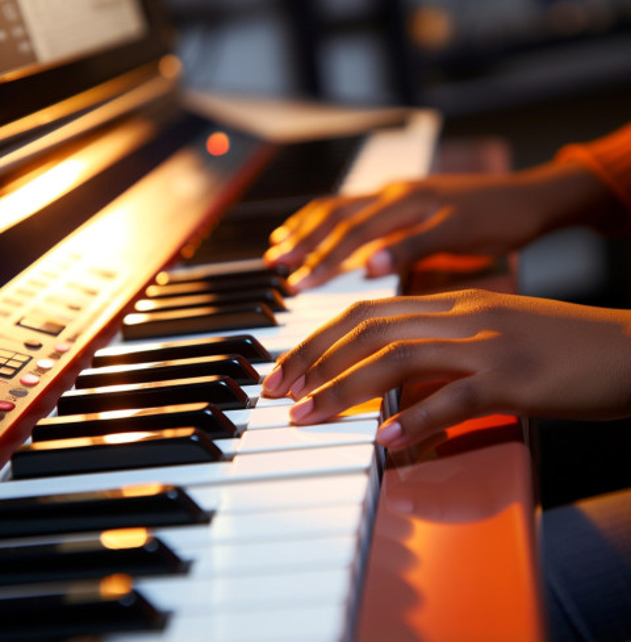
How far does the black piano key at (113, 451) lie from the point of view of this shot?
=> about 19.3 inches
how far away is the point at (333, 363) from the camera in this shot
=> about 20.7 inches
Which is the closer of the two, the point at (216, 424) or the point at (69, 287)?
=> the point at (216, 424)
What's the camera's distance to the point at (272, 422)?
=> about 20.1 inches
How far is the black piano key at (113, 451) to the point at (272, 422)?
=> about 2.5 inches
